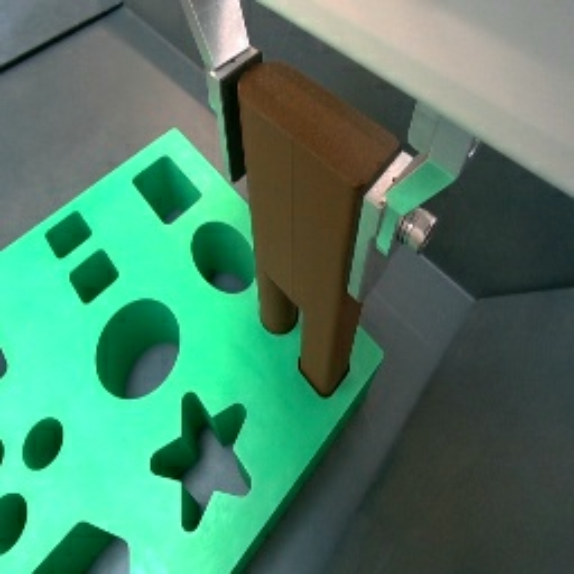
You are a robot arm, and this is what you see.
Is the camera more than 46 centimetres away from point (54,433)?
No.
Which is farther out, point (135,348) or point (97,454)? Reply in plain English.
My answer is point (135,348).
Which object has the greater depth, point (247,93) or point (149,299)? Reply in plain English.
Point (149,299) is more distant.
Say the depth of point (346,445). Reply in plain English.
Estimated at 25.7 centimetres.
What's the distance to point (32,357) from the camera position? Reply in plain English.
About 22.5 centimetres.
